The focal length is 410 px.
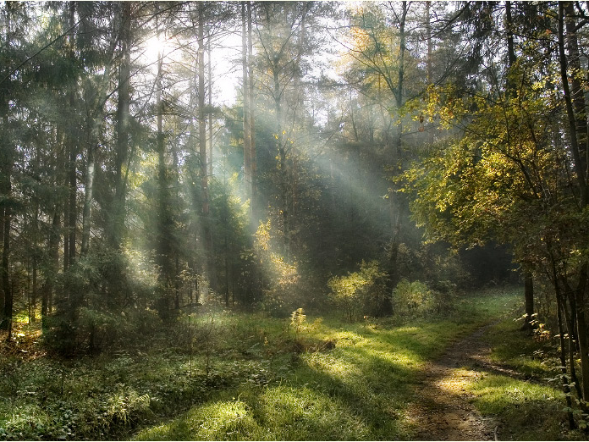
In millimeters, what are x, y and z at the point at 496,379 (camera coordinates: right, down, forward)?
(3807, 2997, 7862)

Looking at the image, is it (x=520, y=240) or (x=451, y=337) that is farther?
(x=451, y=337)

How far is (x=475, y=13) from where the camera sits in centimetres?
966

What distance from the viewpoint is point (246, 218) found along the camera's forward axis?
2175cm

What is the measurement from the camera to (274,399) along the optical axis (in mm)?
6872

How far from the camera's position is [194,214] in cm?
1886

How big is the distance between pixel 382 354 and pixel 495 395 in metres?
3.68

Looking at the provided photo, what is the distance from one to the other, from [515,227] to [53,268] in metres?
10.4

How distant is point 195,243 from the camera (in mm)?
18904

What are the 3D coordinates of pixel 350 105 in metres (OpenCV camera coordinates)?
(3.89, -8.02, 28.60)

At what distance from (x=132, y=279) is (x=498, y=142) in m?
9.76

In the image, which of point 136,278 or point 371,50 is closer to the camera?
point 136,278

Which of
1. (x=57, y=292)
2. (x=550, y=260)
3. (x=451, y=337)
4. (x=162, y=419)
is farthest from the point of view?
(x=451, y=337)

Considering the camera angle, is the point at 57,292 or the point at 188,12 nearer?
the point at 57,292

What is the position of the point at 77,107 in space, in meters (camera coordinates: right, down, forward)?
(-6.92, -3.62, 12.86)

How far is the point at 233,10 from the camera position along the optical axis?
17460 mm

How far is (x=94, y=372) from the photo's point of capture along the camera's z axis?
8320 mm

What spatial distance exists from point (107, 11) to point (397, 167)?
11.6 m

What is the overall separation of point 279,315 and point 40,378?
1077cm

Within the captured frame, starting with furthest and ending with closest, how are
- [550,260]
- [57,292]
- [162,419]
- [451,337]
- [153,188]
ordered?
[153,188] > [451,337] > [57,292] > [162,419] > [550,260]

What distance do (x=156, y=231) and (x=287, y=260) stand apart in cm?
586

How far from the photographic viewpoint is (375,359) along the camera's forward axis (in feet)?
32.0

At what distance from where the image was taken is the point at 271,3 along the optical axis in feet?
58.4
